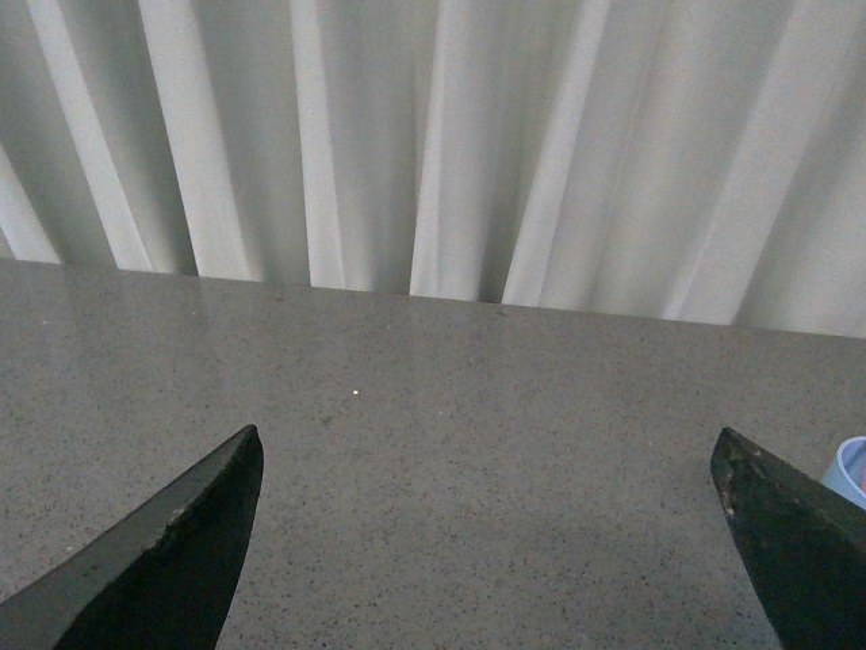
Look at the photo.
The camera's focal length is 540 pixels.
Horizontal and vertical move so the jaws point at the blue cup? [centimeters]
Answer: right: 24.1, down: 16.9
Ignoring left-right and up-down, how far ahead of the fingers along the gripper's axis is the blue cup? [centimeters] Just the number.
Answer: 15.9
